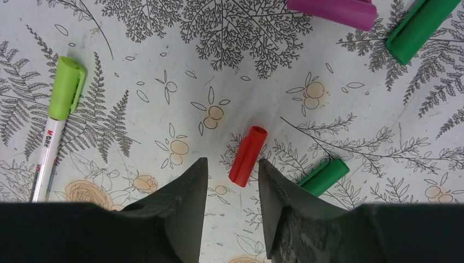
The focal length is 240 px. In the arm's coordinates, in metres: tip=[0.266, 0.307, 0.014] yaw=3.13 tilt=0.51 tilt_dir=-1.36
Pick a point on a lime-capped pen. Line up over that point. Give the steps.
Lime-capped pen: at (70, 76)
Spot straight below the gripper: (233, 159)
Error right in the picture ≈ -0.100 m
Error up in the picture ≈ 0.050 m
Picture right, in the arm's axes = (cos(yaw), sin(yaw)) = (cos(3.13), sin(3.13)) = (-1.000, 0.012)
Picture up, in the arm's axes = (-sin(yaw), cos(yaw)) = (-0.012, -1.000)
Move = error right × picture right + error up × picture up = -0.100 × (-1.000, 0.012) + 0.050 × (-0.012, -1.000) = (0.099, -0.051) m
Target = tip + move = (0.266, 0.307) + (0.099, -0.051) = (0.365, 0.256) m
Length of the move = √(0.099² + (-0.051)²) = 0.111 m
Lined up before moving (within 0.02 m)? 0.111 ≥ 0.02, so no
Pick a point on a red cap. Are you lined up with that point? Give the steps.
Red cap: at (251, 143)
Spot straight below the gripper: (233, 159)
Error right in the picture ≈ 0.012 m
Error up in the picture ≈ 0.012 m
Picture right, in the arm's axes = (cos(yaw), sin(yaw)) = (cos(3.13), sin(3.13)) = (-1.000, 0.012)
Picture up, in the arm's axes = (-sin(yaw), cos(yaw)) = (-0.012, -1.000)
Move = error right × picture right + error up × picture up = 0.012 × (-1.000, 0.012) + 0.012 × (-0.012, -1.000) = (-0.012, -0.012) m
Target = tip + move = (0.266, 0.307) + (-0.012, -0.012) = (0.254, 0.295) m
Length of the move = √((-0.012)² + (-0.012)²) = 0.017 m
Lined up (within 0.02 m)? 0.017 < 0.02, so yes
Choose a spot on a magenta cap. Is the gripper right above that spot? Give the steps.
Magenta cap: at (353, 13)
Spot straight below the gripper: (233, 159)
Error right in the picture ≈ 0.059 m
Error up in the picture ≈ 0.084 m
Picture right, in the arm's axes = (cos(yaw), sin(yaw)) = (cos(3.13), sin(3.13)) = (-1.000, 0.012)
Picture up, in the arm's axes = (-sin(yaw), cos(yaw)) = (-0.012, -1.000)
Move = error right × picture right + error up × picture up = 0.059 × (-1.000, 0.012) + 0.084 × (-0.012, -1.000) = (-0.060, -0.083) m
Target = tip + move = (0.266, 0.307) + (-0.060, -0.083) = (0.206, 0.224) m
Length of the move = √((-0.060)² + (-0.083)²) = 0.102 m
Lined up (within 0.02 m)? 0.102 ≥ 0.02, so no
